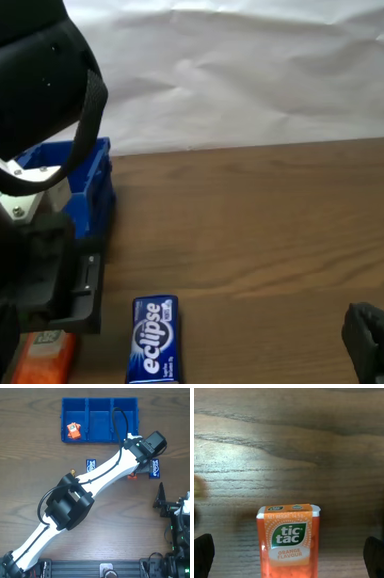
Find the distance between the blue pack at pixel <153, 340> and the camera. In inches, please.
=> Roughly 10.2 in.
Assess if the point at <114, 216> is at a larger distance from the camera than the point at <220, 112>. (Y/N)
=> N.
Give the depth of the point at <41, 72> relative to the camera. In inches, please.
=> Roughly 5.5 in.
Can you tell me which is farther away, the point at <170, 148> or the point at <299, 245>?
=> The point at <170, 148>.
